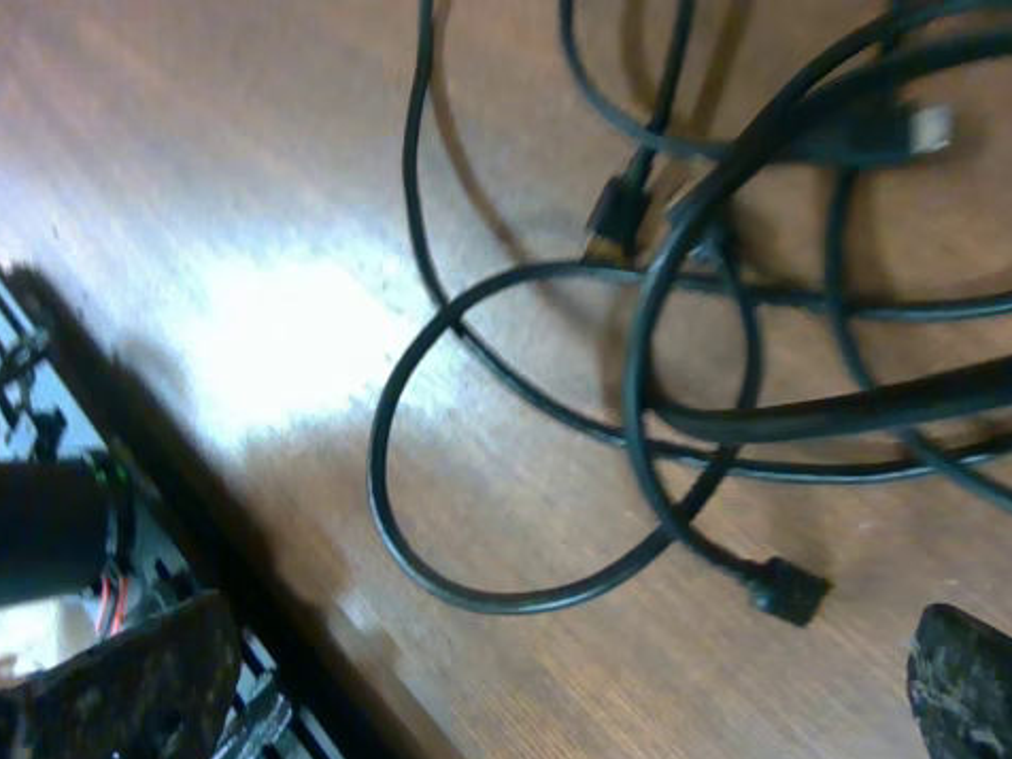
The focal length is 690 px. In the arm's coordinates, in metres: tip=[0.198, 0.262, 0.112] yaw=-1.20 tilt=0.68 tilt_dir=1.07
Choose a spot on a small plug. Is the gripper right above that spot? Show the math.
Small plug: at (787, 592)
Going straight down, the gripper lands at: (773, 527)
Gap right in the picture ≈ 0.007 m
Gap up in the picture ≈ -0.015 m
Picture right, in the arm's axes = (cos(yaw), sin(yaw)) = (cos(-1.20), sin(-1.20)) = (0.362, -0.932)
Picture up, in the arm's axes = (-sin(yaw), cos(yaw)) = (0.932, 0.362)
Move = gap right × picture right + gap up × picture up = 0.007 × (0.362, -0.932) + (-0.015) × (0.932, 0.362) = (-0.011, -0.012) m
New position = tip + move = (0.198, 0.262) + (-0.011, -0.012) = (0.187, 0.250) m
Distance to move = √((-0.011)² + (-0.012)²) = 0.016 m
Lined up (within 0.02 m)? 0.016 < 0.02, so yes
